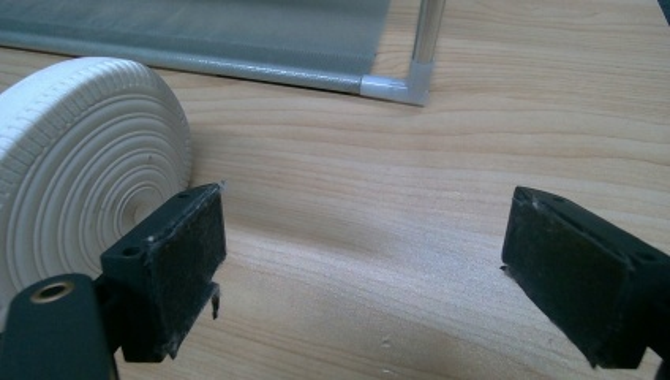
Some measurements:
Prompt: Tell me how far into the scene the round ribbed white sole sits, measured from the camera. Answer in cm. Tell me briefly.
Response: 10.6 centimeters from the camera.

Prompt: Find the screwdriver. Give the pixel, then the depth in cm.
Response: I'd need a view that shows the screwdriver, and this one doesn't.

Prompt: Distance of the spot at column 310, row 364 from the lens in cm? Tell me briefly.
Response: The depth is 12.0 centimeters.

